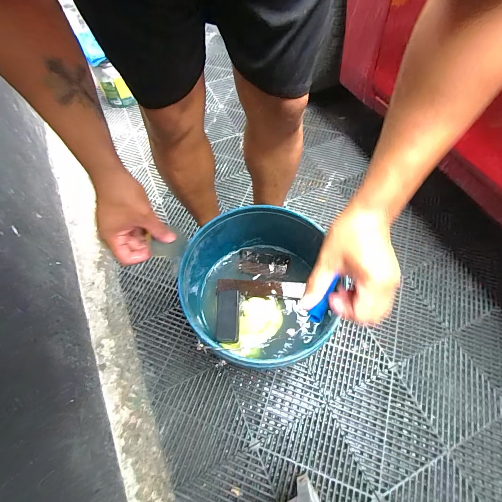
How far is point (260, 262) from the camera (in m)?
0.675
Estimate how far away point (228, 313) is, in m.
0.593
